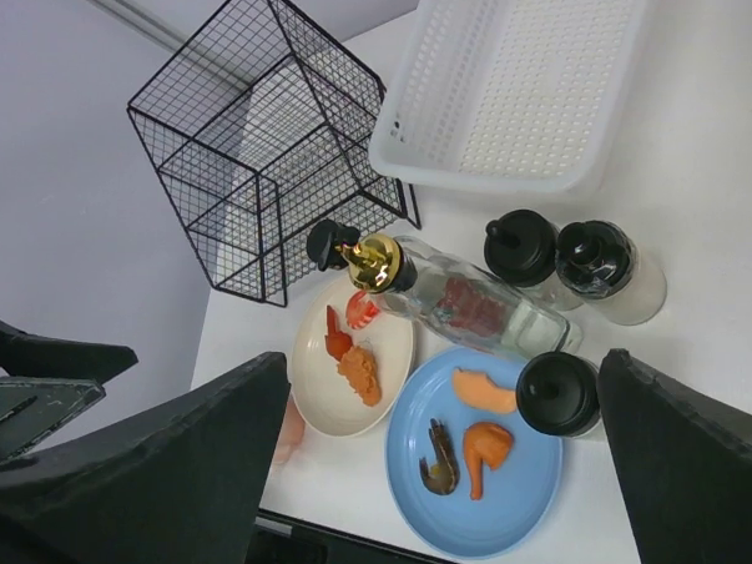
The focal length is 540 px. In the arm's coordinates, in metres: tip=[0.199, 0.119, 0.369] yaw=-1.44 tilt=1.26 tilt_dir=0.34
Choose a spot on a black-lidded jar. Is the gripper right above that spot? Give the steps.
Black-lidded jar: at (558, 403)
Spot straight below the gripper: (698, 432)
Error right in the image ≈ -0.071 m
Error up in the image ≈ 0.018 m
Image right, in the arm's axes = (cos(yaw), sin(yaw)) = (cos(-1.44), sin(-1.44)) = (0.130, -0.991)
Image up, in the arm's axes = (-sin(yaw), cos(yaw)) = (0.991, 0.130)
Move = error right × image right + error up × image up = -0.071 × (0.130, -0.991) + 0.018 × (0.991, 0.130) = (0.009, 0.073) m
New position = tip + move = (0.199, 0.119) + (0.009, 0.073) = (0.208, 0.192) m
Distance to move = √(0.009² + 0.073²) = 0.074 m
Lined up (within 0.02 m)? 0.074 ≥ 0.02, so no
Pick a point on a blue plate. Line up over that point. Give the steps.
Blue plate: at (474, 529)
Spot straight below the gripper: (698, 432)
Error right in the image ≈ -0.210 m
Error up in the image ≈ -0.080 m
Image right, in the arm's axes = (cos(yaw), sin(yaw)) = (cos(-1.44), sin(-1.44)) = (0.130, -0.991)
Image up, in the arm's axes = (-sin(yaw), cos(yaw)) = (0.991, 0.130)
Move = error right × image right + error up × image up = -0.210 × (0.130, -0.991) + (-0.080) × (0.991, 0.130) = (-0.107, 0.198) m
New position = tip + move = (0.199, 0.119) + (-0.107, 0.198) = (0.092, 0.317) m
Distance to move = √((-0.107)² + 0.198²) = 0.225 m
Lined up already (within 0.02 m)? 0.225 ≥ 0.02, so no
